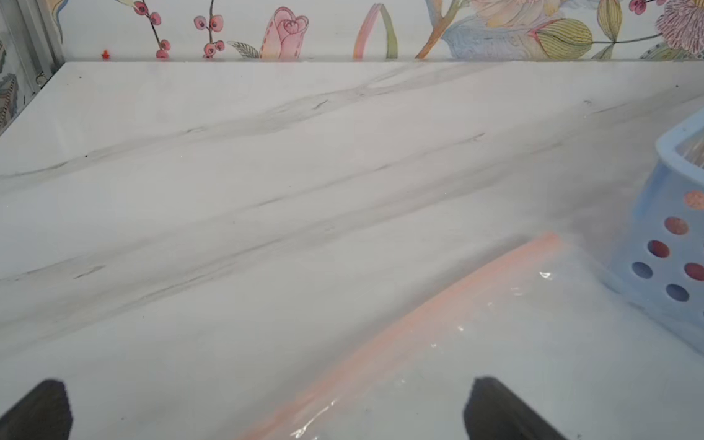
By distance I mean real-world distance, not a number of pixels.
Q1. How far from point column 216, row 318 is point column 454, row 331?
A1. about 5 in

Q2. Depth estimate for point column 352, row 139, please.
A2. about 13 in

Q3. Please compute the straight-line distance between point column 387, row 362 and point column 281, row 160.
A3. about 6 in

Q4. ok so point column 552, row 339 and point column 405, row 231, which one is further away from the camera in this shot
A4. point column 405, row 231

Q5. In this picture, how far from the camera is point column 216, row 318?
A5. about 8 in

